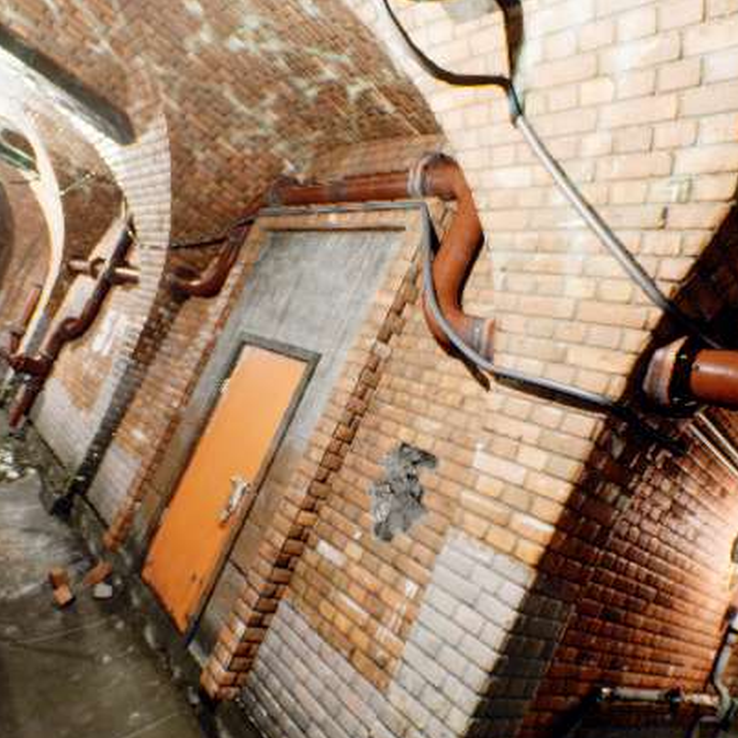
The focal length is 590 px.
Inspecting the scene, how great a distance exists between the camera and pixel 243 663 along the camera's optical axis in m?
3.49

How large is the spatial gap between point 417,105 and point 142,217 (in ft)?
13.0

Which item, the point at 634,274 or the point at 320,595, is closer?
the point at 634,274

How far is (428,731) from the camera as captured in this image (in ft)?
7.73

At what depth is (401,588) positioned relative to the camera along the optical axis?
299 centimetres

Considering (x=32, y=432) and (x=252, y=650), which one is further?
(x=32, y=432)

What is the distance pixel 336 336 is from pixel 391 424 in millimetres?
905

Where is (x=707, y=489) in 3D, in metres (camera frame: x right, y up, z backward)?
(2.25, -0.81, -3.82)

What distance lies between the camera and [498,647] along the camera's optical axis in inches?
90.1

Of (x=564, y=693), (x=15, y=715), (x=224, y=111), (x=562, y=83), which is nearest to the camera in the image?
(x=562, y=83)

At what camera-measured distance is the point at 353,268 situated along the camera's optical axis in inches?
171

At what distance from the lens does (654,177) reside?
2.21m

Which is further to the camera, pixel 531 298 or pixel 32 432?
pixel 32 432

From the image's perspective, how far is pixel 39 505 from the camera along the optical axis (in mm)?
6362

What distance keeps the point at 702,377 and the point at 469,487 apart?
106 cm

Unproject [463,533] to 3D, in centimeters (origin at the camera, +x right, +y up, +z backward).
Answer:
(43, -75, -261)

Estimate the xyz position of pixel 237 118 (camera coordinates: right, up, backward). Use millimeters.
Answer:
(-1151, 2186, -5349)

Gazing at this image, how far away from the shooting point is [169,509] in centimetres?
487

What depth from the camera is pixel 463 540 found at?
2.60 m

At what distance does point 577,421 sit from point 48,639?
402cm

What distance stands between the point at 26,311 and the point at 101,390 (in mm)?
6245

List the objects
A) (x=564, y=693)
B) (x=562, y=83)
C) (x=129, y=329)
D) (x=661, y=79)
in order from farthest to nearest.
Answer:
(x=129, y=329)
(x=564, y=693)
(x=562, y=83)
(x=661, y=79)

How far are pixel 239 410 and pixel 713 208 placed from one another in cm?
358
